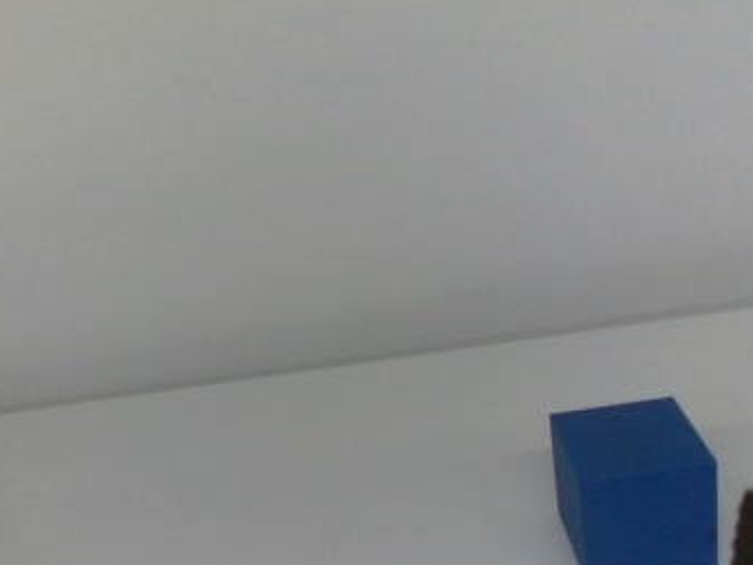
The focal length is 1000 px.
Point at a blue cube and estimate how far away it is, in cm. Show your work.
Pixel: (634, 486)
Edges: (560, 502), (715, 480)
Apparent size = sqrt((715 - 560)**2 + (502 - 480)**2) = 157 px
Physical size ~ 5.9 cm
Depth = focal length * physical size / apparent size = 1000 * 5.9 / 157 = 37.6 cm
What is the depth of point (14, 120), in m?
0.584
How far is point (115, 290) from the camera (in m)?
0.630
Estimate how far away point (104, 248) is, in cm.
61.8
